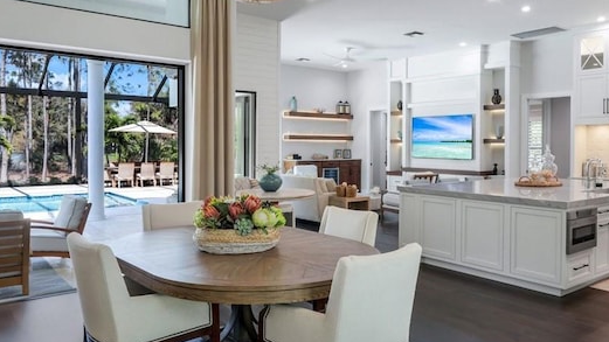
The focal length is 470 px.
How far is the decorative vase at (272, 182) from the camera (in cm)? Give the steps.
Edges: (259, 182), (282, 182)
Actual size ≈ 26.0 cm
Size in the image = 282 - 259 = 23 px
Distance = focal length · actual size / size in the image = 470 · 26.0 / 23 = 531.3 cm
